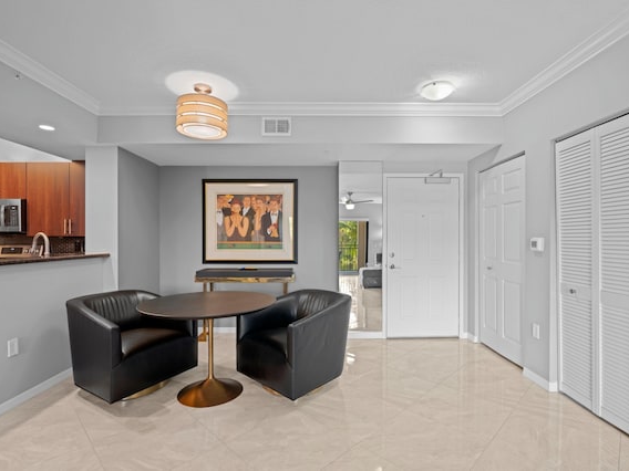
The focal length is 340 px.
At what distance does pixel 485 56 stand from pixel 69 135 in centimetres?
363

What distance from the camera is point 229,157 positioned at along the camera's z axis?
3934mm

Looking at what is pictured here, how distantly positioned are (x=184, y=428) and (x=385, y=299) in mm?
2671

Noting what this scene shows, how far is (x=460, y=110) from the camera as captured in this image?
11.0 ft

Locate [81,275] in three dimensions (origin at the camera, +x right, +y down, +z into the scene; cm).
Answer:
(-216, 38, 316)

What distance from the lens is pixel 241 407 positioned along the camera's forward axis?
2.47 meters

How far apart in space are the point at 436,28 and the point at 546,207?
66.9 inches

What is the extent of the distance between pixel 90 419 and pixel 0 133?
2.69 meters

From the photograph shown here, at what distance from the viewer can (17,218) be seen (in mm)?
4115

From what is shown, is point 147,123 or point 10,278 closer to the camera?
point 10,278

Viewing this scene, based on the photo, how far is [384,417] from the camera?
7.72 ft

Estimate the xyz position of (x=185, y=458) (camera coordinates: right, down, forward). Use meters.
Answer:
(-0.72, 1.25, 1.91)

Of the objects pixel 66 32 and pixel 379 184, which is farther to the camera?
pixel 379 184

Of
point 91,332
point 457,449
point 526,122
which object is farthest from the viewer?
point 526,122

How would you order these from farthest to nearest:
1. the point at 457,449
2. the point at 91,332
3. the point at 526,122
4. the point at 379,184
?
1. the point at 379,184
2. the point at 526,122
3. the point at 91,332
4. the point at 457,449

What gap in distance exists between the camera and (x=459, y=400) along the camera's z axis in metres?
2.60

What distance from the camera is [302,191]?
4446mm

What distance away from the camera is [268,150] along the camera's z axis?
3658mm

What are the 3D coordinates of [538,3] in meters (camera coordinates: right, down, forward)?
(1.26, -1.30, 1.90)

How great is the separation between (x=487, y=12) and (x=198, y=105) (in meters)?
1.98

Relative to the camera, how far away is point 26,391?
258 centimetres

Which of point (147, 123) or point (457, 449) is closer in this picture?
point (457, 449)

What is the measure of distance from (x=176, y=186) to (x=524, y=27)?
396cm
